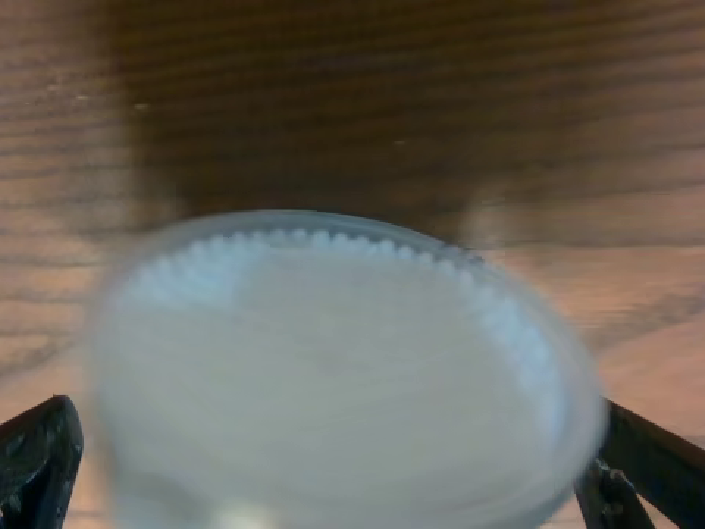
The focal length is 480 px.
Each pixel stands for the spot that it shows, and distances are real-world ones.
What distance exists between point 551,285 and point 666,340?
0.122ft

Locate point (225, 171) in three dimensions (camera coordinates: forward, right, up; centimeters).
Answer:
(11.0, -3.0, 2.2)

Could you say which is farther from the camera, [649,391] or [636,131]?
[649,391]

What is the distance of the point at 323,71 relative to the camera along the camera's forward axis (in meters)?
0.103

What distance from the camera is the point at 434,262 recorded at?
121 mm

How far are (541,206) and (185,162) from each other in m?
0.085

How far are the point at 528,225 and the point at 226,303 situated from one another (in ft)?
0.252

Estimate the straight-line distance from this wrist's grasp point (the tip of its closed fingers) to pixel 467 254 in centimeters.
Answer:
5.8

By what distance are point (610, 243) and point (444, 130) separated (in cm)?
5.1

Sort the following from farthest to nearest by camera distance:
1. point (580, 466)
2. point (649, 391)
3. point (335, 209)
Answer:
point (649, 391)
point (335, 209)
point (580, 466)

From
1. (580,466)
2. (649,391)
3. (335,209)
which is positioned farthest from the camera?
(649,391)

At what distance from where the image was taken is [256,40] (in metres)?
0.099

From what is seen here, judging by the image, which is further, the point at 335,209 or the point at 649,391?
the point at 649,391

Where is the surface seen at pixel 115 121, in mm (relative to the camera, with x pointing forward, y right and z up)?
(105, -54, 33)

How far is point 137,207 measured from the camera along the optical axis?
11.3 cm

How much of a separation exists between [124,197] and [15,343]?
0.058 meters

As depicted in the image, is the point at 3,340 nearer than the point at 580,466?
No

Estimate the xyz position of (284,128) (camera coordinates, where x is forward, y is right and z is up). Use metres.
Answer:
(0.107, -0.016, 0.031)

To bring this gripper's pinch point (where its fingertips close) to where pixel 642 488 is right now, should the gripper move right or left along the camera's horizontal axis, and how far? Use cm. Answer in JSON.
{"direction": "right", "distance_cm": 5.3}

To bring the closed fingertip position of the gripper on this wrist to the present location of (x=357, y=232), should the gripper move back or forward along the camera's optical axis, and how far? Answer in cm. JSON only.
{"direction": "forward", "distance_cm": 2.2}

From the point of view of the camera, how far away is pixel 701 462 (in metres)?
0.071

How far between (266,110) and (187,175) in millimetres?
25

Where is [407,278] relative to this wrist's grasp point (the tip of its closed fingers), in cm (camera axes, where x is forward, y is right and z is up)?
(2.6, 2.2, 3.1)

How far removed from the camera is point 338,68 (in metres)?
0.102

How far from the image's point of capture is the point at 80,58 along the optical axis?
0.324 ft

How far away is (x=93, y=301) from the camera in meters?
0.122

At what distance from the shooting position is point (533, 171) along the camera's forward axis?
4.47 inches
